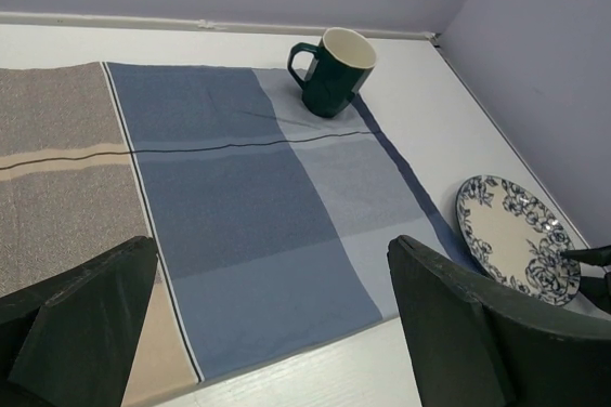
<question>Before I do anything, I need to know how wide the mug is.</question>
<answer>11.5 cm</answer>
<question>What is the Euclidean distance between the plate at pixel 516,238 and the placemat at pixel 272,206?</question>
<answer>38.9 cm</answer>
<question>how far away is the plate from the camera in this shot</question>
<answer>63.7 cm</answer>
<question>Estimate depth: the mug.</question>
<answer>58.0 cm</answer>
